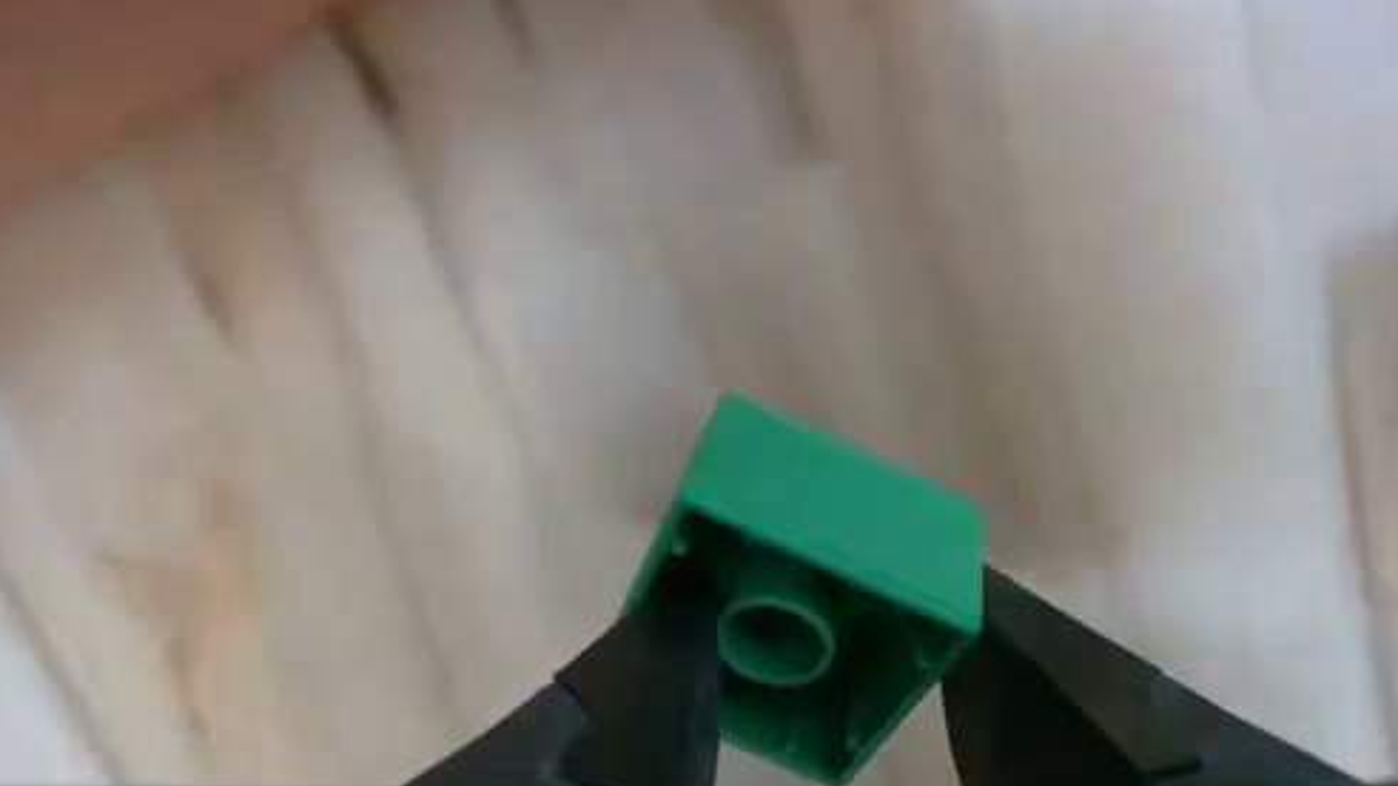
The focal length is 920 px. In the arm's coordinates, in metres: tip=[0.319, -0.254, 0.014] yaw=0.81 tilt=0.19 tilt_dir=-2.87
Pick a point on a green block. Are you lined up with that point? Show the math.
Green block: pixel (807, 625)
Where the gripper would land: (815, 609)
Offset right in the picture ~ 0.000 m
Offset up in the picture ~ 0.004 m
Picture right, in the arm's axes = (cos(yaw), sin(yaw)) = (cos(0.81), sin(0.81)) = (0.689, 0.724)
Picture up, in the arm's axes = (-sin(yaw), cos(yaw)) = (-0.724, 0.689)
Move = offset right * picture right + offset up * picture up = 0.000 * (0.689, 0.724) + 0.004 * (-0.724, 0.689) = (-0.003, 0.003) m
Goal = tip + move = (0.319, -0.254) + (-0.003, 0.003) = (0.316, -0.251) m
Length of the move = sqrt((-0.003)**2 + 0.003**2) = 0.004 m
Lined up (within 0.02 m)? 0.004 < 0.02, so yes
